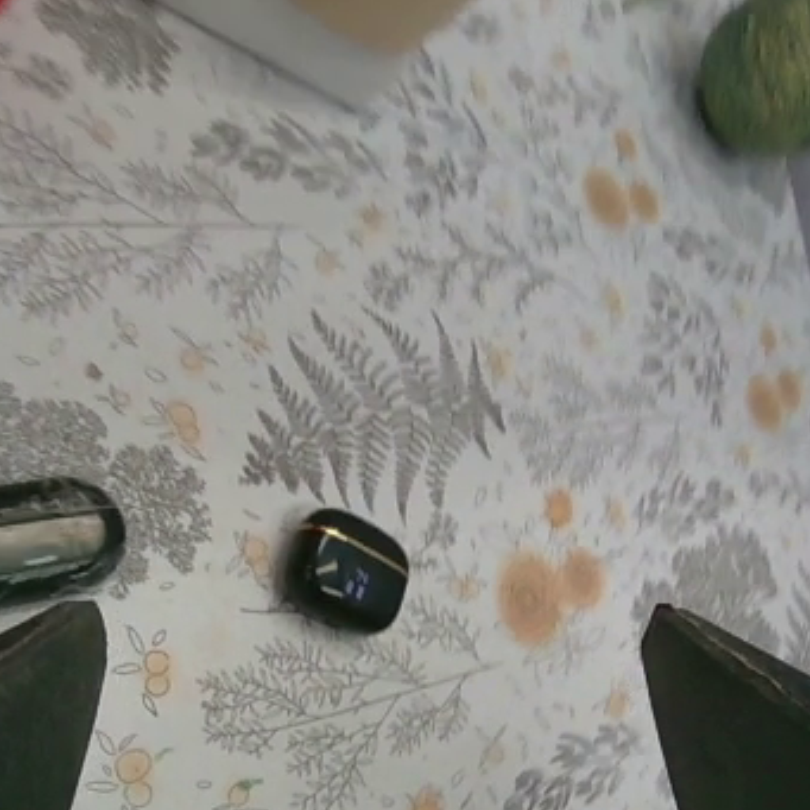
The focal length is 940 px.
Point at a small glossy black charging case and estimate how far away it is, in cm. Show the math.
Location: (345, 568)
Endpoints: (290, 545), (403, 601)
Span in pixels = sqrt((403 - 290)^2 + (601 - 545)^2) = 126 px
True span: about 5.3 cm
Depth = focal length * true span / span in pixels = 940 * 5.3 / 126 = 39.5 cm
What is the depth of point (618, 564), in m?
0.51
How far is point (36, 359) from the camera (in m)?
0.33
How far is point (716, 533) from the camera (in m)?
0.57
